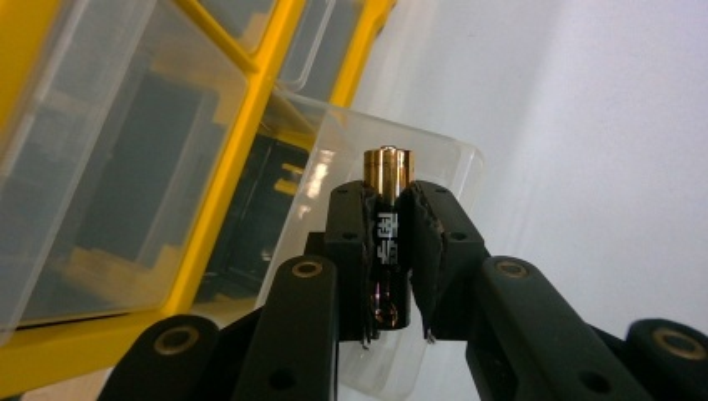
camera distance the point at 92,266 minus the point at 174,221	-31 millimetres
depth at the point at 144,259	144 millimetres
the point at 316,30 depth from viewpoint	196 millimetres
